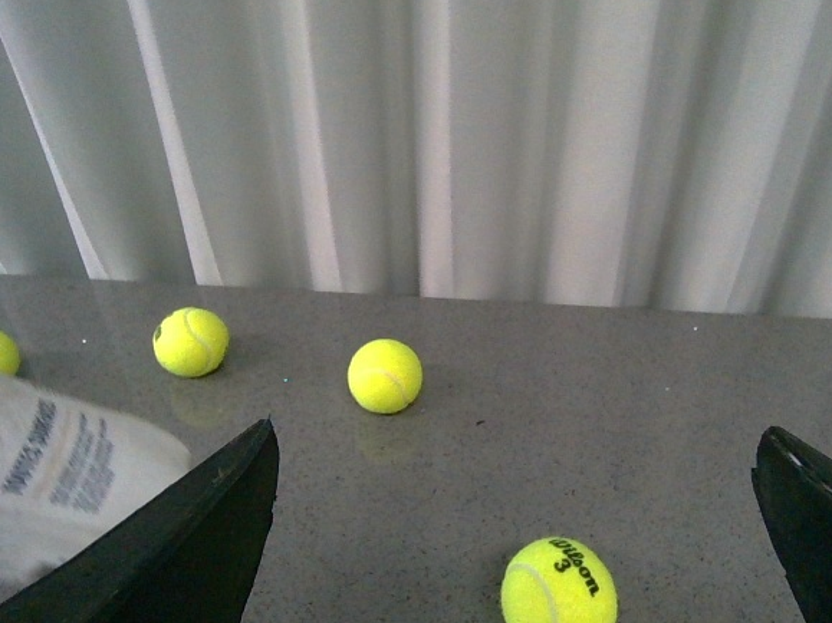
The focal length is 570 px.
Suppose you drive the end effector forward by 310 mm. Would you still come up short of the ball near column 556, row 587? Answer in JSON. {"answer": false}
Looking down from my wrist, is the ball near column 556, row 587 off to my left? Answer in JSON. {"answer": false}
